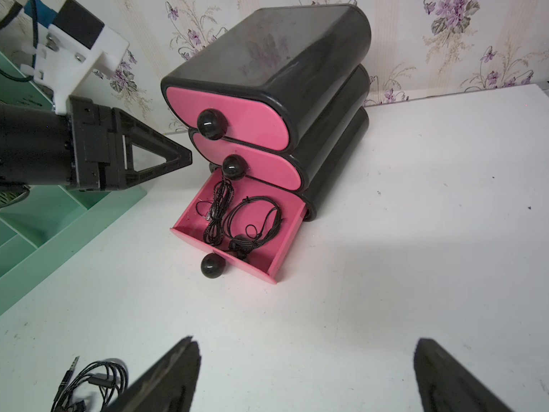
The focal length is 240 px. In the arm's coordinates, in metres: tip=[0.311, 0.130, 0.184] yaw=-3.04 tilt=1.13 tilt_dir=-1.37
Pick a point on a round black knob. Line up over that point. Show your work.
Round black knob: pixel (212, 123)
Spot straight below the gripper: (337, 389)
Gap right in the picture ~ -0.102 m
Gap up in the picture ~ 0.204 m
Picture right, in the arm's axes = (cos(yaw), sin(yaw)) = (cos(-3.04), sin(-3.04)) = (-0.995, -0.101)
Picture up, in the arm's axes = (-sin(yaw), cos(yaw)) = (0.101, -0.995)
Move = gap right * picture right + gap up * picture up = -0.102 * (-0.995, -0.101) + 0.204 * (0.101, -0.995) = (0.122, -0.193) m
Target = tip + move = (0.311, 0.130) + (0.122, -0.193) = (0.433, -0.063) m
Length of the move = sqrt(0.122**2 + (-0.193)**2) = 0.228 m
Lined up before moving (within 0.02 m)? 0.228 >= 0.02, so no
